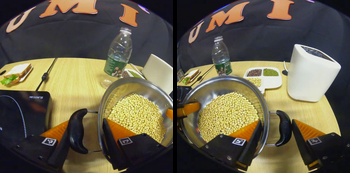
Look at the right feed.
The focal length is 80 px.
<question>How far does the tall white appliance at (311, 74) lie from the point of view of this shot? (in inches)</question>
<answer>6.0 in.</answer>
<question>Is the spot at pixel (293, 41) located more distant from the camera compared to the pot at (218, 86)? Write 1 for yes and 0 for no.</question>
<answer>1</answer>
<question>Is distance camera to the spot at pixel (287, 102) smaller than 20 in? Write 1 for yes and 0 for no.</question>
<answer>1</answer>
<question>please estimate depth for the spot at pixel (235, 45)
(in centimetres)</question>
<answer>46.5 cm.</answer>
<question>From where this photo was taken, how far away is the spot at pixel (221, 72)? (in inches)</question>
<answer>9.0 in.</answer>
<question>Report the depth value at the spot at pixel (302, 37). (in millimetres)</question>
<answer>372 mm.</answer>
